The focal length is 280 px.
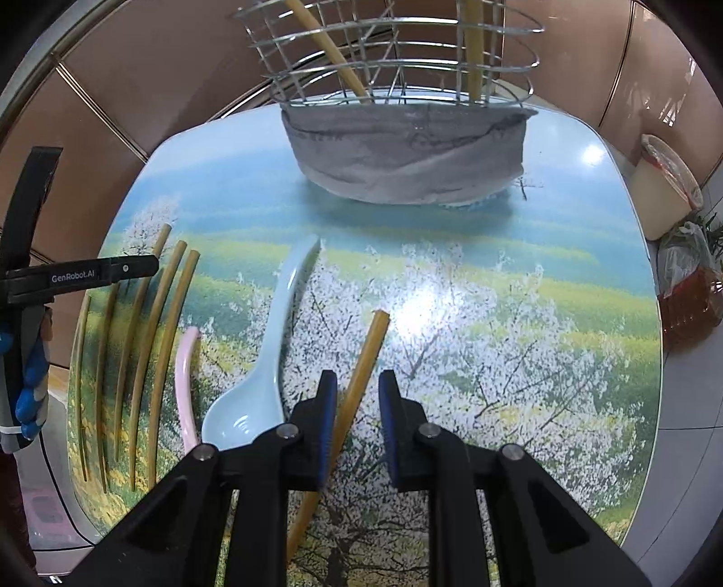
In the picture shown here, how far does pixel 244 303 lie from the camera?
0.172 meters

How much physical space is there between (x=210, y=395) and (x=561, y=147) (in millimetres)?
337

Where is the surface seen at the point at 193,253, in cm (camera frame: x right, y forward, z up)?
(-13.4, 19.6, 4.1)

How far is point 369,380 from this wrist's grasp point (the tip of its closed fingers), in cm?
1.4

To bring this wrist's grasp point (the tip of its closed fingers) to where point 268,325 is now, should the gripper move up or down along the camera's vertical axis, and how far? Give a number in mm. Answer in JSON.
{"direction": "up", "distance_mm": 24}

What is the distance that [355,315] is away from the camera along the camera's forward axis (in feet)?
0.507

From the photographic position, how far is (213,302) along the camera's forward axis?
17.7 centimetres

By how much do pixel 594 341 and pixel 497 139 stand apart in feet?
0.412

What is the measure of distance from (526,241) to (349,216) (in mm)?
116

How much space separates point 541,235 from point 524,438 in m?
0.123

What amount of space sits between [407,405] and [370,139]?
11.7cm

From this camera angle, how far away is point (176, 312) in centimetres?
18.3

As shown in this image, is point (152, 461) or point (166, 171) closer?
point (152, 461)

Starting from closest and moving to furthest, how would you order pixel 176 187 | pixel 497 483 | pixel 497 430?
pixel 497 483 → pixel 497 430 → pixel 176 187

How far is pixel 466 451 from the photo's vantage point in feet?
0.205

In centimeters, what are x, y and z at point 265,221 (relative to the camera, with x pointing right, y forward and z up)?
(-6.8, 19.0, 6.1)

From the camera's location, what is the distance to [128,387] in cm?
17.4

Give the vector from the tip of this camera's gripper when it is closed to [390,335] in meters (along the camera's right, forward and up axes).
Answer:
(0.016, 0.018, 0.020)

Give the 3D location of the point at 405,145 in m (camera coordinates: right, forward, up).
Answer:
(0.022, 0.112, 0.074)

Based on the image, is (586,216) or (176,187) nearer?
(586,216)

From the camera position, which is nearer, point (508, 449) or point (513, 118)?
point (508, 449)

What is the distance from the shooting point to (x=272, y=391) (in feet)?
0.458

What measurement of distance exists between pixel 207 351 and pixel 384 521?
153 mm

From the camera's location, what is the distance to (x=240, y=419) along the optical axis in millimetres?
134

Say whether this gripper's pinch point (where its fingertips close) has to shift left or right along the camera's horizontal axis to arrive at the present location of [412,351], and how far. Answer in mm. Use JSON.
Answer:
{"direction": "right", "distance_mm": 27}

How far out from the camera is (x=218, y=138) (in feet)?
0.814

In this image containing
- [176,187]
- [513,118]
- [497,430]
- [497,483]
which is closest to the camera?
[497,483]
